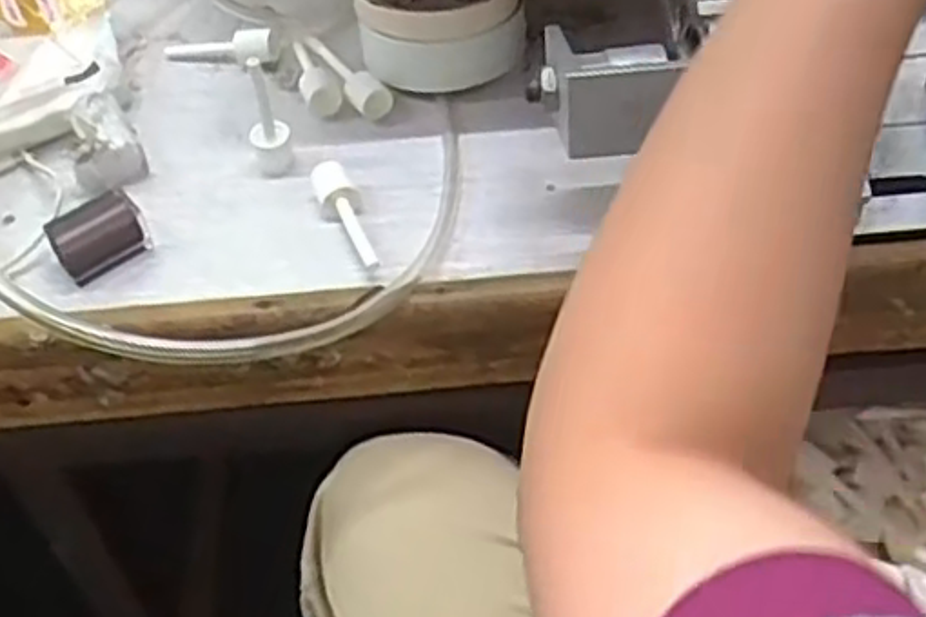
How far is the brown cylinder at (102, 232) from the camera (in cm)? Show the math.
Endpoints: (56, 258), (139, 209)
Actual size ≈ 4.4 cm
Size in the image = √((139 - 56)² + (258 - 209)²) = 96 px
Focal length ≈ 1040 px
Depth = focal length × actual size / size in the image = 1040 × 4.4 / 96 = 47.7 cm
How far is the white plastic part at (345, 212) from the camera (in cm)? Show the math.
Endpoints: (323, 161), (368, 273)
Actual size ≈ 5.5 cm
Size in the image = √((368 - 323)² + (273 - 161)²) = 121 px
Depth = focal length × actual size / size in the image = 1040 × 5.5 / 121 = 47.3 cm
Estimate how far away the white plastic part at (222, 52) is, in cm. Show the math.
Endpoints: (164, 50), (278, 45)
Actual size ≈ 6.4 cm
Size in the image = √((278 - 164)² + (50 - 45)²) = 114 px
Depth = focal length × actual size / size in the image = 1040 × 6.4 / 114 = 58.4 cm
